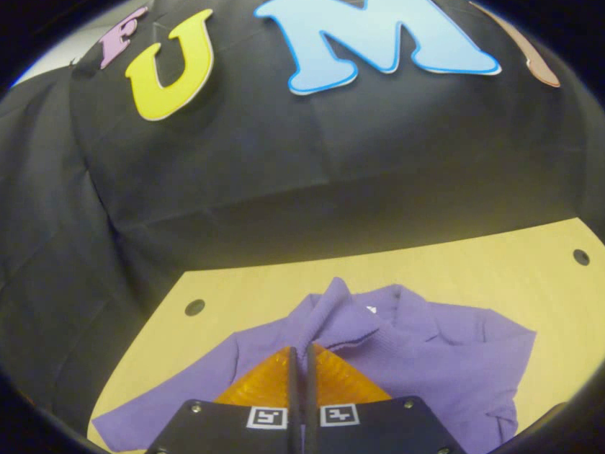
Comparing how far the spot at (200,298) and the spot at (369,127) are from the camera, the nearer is the spot at (369,127).
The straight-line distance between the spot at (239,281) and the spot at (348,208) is 12 inches.
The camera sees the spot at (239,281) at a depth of 19 inches.
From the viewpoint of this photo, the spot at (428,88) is 11 inches away.
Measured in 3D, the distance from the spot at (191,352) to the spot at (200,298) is 7 inches.
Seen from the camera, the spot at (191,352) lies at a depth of 13 inches.
